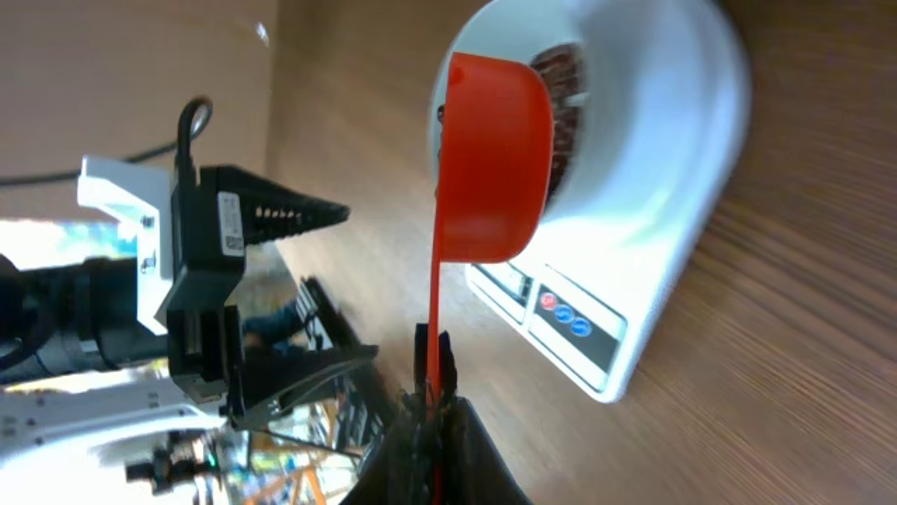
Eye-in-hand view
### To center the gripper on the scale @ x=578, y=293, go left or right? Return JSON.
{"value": "right"}

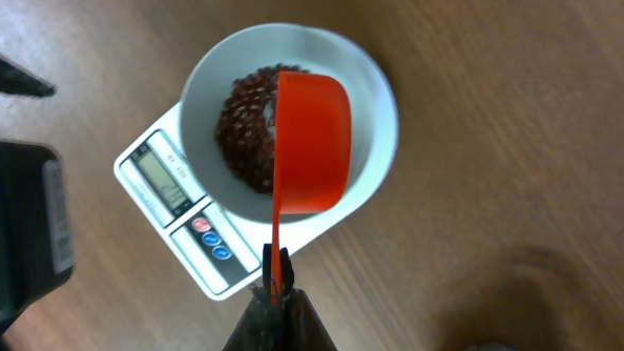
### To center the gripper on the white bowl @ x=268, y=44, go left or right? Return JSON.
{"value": "left"}

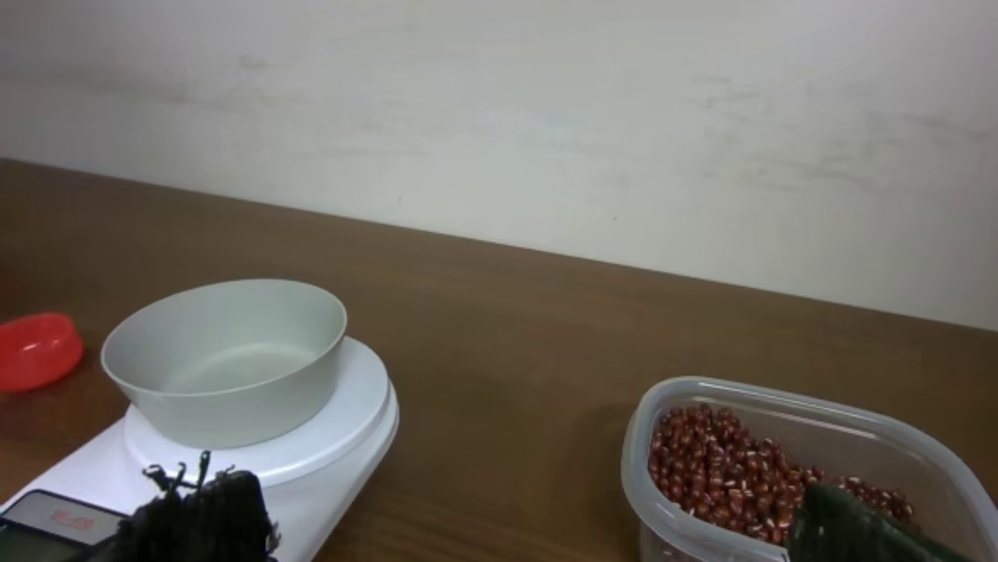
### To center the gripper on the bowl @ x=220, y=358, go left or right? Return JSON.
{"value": "left"}

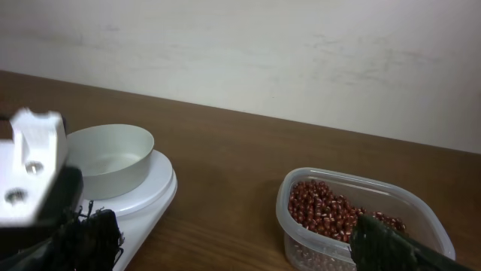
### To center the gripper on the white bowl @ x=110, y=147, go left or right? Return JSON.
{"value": "left"}

